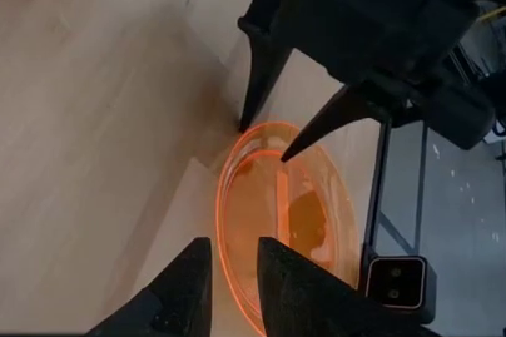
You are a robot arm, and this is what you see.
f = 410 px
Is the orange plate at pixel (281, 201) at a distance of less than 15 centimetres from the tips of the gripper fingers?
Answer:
no
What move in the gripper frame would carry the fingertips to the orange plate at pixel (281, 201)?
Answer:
right: 4.7 centimetres, down: 5.6 centimetres, forward: 18.1 centimetres
